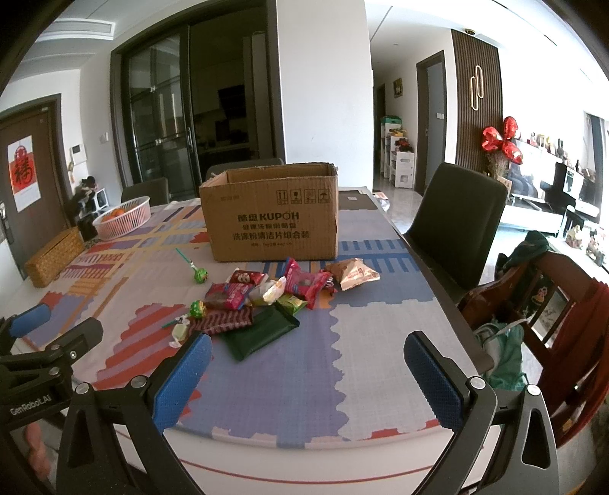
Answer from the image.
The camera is 0.225 metres above the table.
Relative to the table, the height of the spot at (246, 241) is 0.045 metres.
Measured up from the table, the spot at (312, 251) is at 0.022 metres.
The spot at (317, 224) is 0.071 metres above the table.
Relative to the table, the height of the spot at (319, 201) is 0.112 metres.
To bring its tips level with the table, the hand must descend 0.124 metres.
